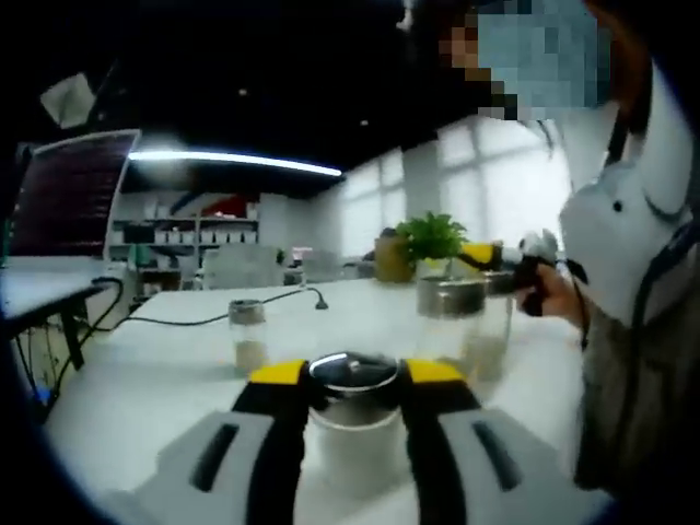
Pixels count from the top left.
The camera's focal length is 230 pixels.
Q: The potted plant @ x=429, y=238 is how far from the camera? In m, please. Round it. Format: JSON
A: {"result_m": 1.0}
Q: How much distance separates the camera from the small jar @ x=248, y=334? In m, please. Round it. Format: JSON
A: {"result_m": 0.2}
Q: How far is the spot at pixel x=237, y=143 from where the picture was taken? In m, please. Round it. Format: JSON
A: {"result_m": 2.9}
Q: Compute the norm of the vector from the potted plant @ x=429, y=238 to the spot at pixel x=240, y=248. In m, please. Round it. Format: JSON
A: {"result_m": 1.3}
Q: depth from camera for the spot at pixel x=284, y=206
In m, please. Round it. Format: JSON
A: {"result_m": 5.4}
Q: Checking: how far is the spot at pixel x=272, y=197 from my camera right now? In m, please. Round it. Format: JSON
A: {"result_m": 5.2}
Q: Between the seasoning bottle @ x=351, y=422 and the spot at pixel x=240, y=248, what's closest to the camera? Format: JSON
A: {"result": "seasoning bottle @ x=351, y=422"}
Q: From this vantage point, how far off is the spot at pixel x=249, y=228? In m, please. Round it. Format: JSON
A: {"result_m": 4.9}
